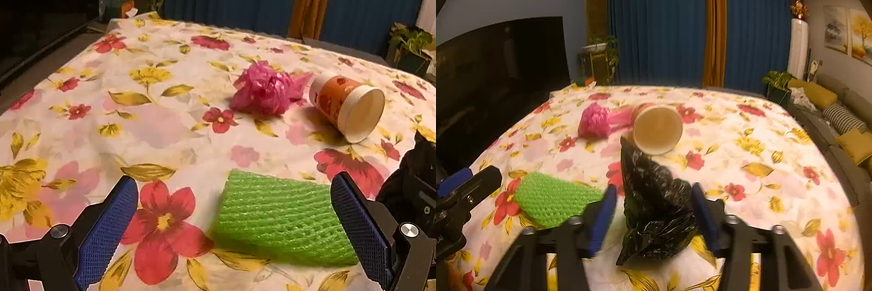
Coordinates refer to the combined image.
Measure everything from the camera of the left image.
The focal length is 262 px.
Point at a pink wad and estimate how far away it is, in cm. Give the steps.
Position in the image: (263, 91)
Edge pixels: (262, 117), (275, 69)
Span in pixels = sqrt((275 - 262)^2 + (117 - 69)^2) = 50 px
Physical span ≈ 5.8 cm
Depth = focal length * physical span / span in pixels = 262 * 5.8 / 50 = 30.4 cm
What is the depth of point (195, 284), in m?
0.137
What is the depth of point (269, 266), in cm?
15.5
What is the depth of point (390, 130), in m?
0.324
